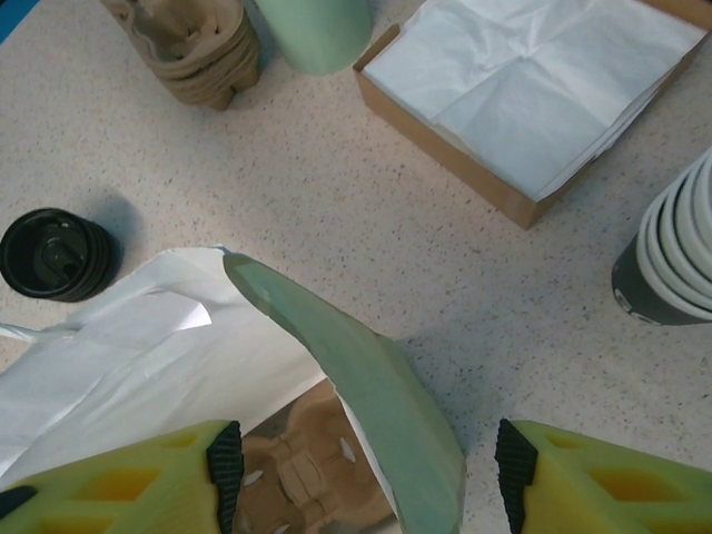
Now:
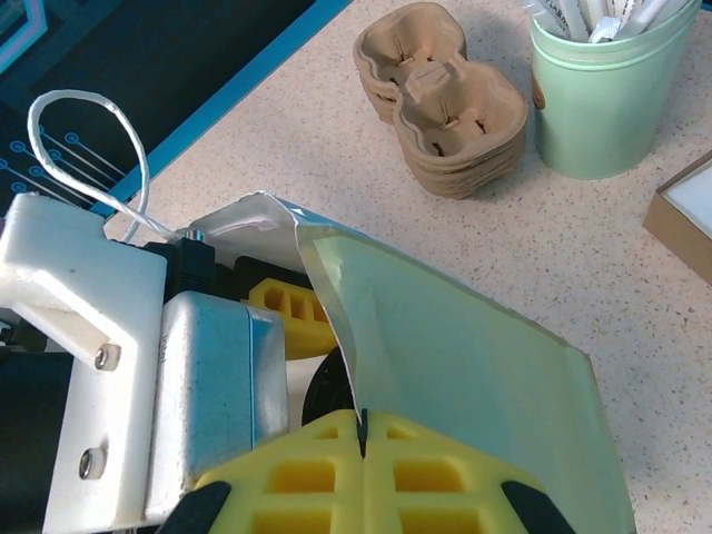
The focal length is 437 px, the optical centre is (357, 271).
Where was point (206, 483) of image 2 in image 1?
on the gripper
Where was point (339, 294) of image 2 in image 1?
moved
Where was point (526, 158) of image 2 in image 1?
[274, 63]
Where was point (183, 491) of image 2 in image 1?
moved
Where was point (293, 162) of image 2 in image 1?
[65, 102]
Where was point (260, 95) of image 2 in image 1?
[20, 36]
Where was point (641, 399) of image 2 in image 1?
[372, 244]
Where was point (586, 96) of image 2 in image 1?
out of view
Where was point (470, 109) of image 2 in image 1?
[209, 20]
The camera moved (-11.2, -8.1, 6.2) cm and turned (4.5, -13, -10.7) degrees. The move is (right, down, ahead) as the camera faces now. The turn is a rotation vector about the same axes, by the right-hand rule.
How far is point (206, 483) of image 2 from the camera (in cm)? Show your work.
Same point in image 1: it moves with the camera, so can't triangulate
Depth ≈ 6.3 cm
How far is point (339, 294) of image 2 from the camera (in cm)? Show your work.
Same point in image 1: it moved, so can't triangulate
Depth ≈ 10.7 cm
